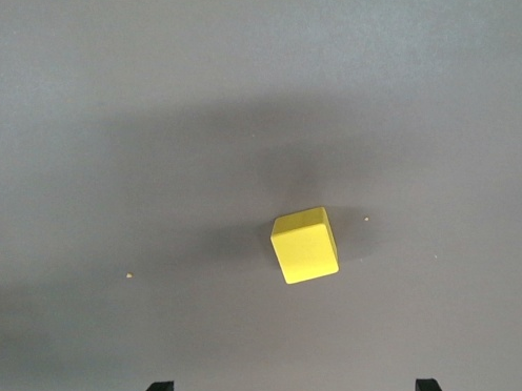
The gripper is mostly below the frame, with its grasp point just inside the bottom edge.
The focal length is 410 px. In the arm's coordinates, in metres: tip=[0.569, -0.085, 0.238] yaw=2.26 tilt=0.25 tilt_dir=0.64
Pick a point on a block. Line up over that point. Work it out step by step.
Block: pixel (306, 247)
Spot straight below the gripper: (310, 225)
Error right in the image: about -0.003 m
Error up in the image: about -0.019 m
Image right, in the arm's axes = (cos(yaw), sin(yaw)) = (cos(2.26), sin(2.26)) = (-0.636, 0.772)
Image up, in the arm's axes = (-sin(yaw), cos(yaw)) = (-0.772, -0.636)
Move = error right * image right + error up * image up = -0.003 * (-0.636, 0.772) + (-0.019) * (-0.772, -0.636) = (0.017, 0.010) m
Goal = tip + move = (0.569, -0.085) + (0.017, 0.010) = (0.586, -0.075) m
Length of the move = sqrt(0.017^2 + 0.010^2) = 0.01972 m
Lined up before moving (within 0.02 m)? 0.01972 < 0.02, so yes
